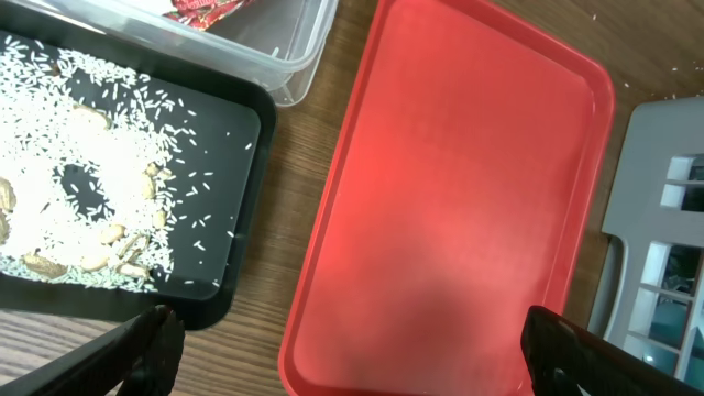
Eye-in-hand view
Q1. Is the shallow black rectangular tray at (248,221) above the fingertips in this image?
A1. Yes.

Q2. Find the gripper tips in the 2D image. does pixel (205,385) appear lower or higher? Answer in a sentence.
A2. In the 2D image, pixel (205,385) appears lower than the gripper tips.

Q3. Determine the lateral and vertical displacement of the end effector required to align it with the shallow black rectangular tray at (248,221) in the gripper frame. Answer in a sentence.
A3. It's 0.084 meters to the left and 0.070 meters down.

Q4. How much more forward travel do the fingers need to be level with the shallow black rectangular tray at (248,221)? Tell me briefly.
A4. Around 0.178 meters forward.

